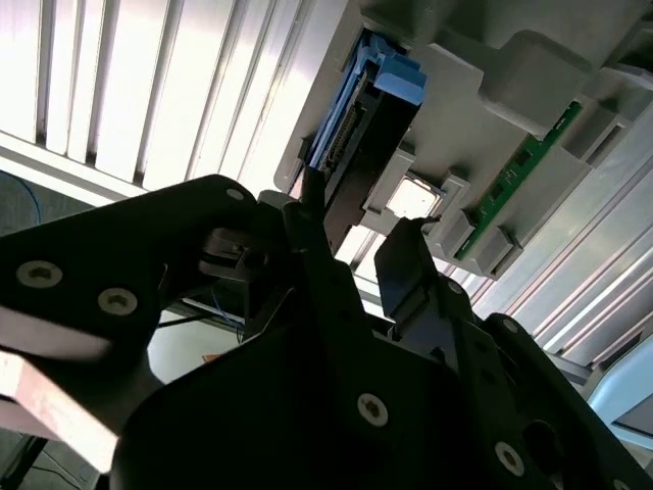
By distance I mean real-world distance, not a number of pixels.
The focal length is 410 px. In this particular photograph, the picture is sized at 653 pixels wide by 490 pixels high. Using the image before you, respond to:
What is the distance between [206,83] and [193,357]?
51.94 inches

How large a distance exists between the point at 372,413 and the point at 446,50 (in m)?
0.226

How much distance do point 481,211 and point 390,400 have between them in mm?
270

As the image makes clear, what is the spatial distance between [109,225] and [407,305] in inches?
3.38

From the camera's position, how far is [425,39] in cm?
26.0

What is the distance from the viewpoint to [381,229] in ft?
1.104

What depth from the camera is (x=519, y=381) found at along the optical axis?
0.341 feet

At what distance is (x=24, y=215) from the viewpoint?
133.3 centimetres

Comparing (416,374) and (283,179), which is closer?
(416,374)

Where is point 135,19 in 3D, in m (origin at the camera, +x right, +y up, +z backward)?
(-0.128, 0.150, -0.269)

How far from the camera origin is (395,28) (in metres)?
0.249

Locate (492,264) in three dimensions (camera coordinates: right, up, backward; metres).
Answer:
(0.134, -0.018, -0.322)

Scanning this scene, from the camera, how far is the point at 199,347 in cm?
140.5

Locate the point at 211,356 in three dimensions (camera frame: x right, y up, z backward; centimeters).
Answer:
(-40.4, -40.6, -143.3)

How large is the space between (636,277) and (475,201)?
0.175 metres

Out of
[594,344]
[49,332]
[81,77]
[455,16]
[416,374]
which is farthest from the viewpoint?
[594,344]

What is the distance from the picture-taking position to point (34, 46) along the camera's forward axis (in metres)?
0.281

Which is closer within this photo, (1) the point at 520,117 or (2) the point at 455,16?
(1) the point at 520,117

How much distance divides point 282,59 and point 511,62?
177 millimetres

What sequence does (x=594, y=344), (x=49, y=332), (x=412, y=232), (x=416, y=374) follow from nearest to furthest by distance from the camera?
(x=49, y=332), (x=416, y=374), (x=412, y=232), (x=594, y=344)

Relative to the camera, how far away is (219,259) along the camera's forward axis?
106 millimetres

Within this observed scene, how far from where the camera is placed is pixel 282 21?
0.265m

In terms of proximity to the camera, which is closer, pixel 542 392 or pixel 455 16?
pixel 542 392
